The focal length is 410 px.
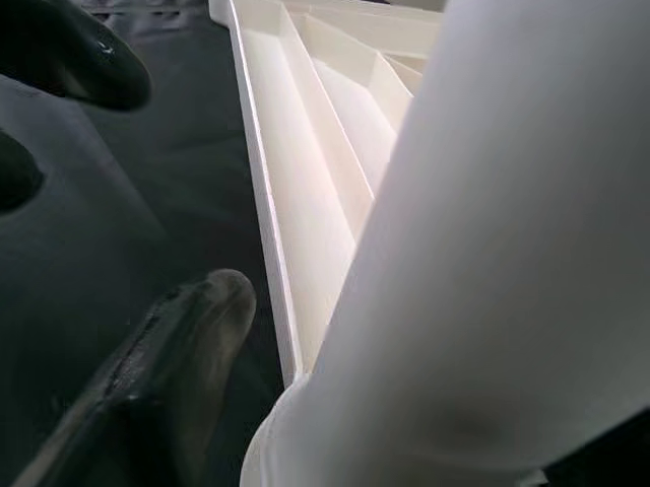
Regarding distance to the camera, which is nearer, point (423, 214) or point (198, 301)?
point (198, 301)

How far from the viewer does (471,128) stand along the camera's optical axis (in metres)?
0.092

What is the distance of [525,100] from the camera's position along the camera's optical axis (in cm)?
8.7

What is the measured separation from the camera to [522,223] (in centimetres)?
9.0

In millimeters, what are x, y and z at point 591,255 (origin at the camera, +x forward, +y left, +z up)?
(77, -50, -3)

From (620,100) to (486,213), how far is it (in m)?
0.033

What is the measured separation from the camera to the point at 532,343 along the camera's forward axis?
9.0cm

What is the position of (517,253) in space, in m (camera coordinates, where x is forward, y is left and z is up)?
(0.090, -0.043, -0.004)

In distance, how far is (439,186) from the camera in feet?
0.324

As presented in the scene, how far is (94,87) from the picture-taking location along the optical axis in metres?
0.113

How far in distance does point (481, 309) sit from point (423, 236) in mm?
23

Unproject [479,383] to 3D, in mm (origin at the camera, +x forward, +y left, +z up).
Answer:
(99, -38, -35)

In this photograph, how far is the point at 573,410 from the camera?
0.088 meters

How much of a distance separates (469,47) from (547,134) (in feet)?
0.079

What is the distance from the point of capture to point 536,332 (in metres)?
0.089

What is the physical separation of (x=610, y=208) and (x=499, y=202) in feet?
0.082

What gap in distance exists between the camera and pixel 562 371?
0.088 meters

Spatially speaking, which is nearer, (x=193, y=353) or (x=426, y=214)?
(x=193, y=353)

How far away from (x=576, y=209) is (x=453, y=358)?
44mm

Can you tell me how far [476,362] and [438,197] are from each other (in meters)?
0.041
